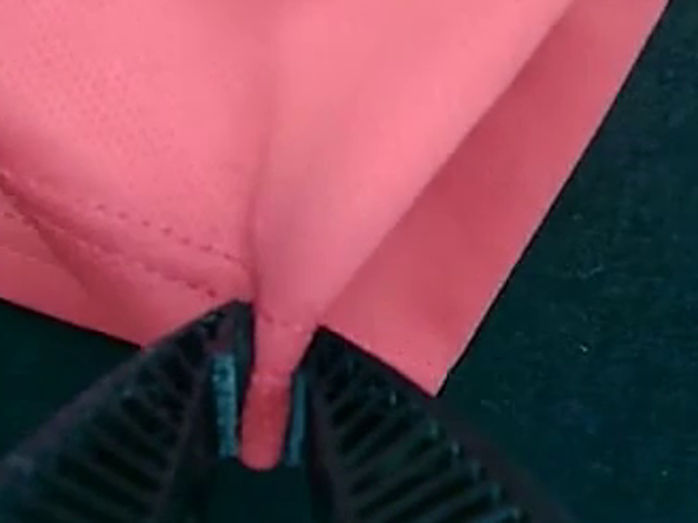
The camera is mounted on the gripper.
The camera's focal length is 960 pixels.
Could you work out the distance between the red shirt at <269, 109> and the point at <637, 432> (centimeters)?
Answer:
~10 centimeters
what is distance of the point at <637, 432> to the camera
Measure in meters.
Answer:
Roughly 0.20 meters.
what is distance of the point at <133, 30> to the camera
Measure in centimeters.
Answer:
Roughly 14 centimeters.
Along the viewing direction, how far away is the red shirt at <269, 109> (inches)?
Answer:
I'd say 6 inches.
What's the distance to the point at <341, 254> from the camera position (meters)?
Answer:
Looks like 0.14 meters.
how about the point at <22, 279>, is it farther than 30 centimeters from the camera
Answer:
Nope
